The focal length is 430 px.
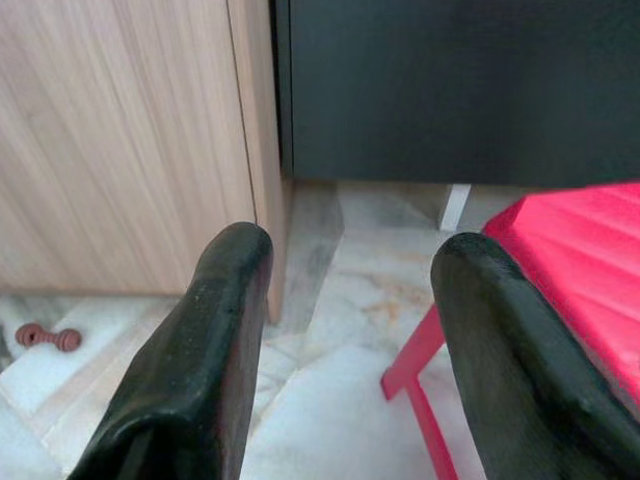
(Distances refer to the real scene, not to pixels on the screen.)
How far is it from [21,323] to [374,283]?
679 millimetres

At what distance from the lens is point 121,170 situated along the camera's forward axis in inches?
20.77

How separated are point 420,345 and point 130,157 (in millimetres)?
445

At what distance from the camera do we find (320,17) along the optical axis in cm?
54.4

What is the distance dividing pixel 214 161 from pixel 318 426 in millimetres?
448

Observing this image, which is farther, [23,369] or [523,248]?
[23,369]

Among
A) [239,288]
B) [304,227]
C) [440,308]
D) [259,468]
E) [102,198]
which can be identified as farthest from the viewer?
[304,227]

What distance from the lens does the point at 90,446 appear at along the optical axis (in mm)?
56

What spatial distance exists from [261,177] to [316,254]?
16.50 inches

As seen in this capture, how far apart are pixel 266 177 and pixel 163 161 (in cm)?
13.0

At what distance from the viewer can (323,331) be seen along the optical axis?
31.51 inches

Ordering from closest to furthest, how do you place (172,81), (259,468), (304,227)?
(172,81) → (259,468) → (304,227)

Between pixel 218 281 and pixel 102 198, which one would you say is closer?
pixel 218 281

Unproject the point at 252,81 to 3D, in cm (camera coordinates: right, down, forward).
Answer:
(-6.9, -16.3, 43.5)

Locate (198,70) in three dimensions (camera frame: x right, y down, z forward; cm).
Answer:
(-12.2, -17.1, 42.5)

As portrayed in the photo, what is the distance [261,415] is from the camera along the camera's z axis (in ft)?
2.269

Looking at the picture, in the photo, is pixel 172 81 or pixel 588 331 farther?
pixel 172 81

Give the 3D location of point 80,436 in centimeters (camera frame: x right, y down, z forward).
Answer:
(-37.2, 30.6, 65.9)

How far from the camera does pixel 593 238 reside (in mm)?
357

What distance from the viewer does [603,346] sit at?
0.940 feet

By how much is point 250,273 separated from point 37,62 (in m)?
0.471

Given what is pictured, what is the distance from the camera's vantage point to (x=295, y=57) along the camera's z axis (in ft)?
1.919

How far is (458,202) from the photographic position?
91.1 cm
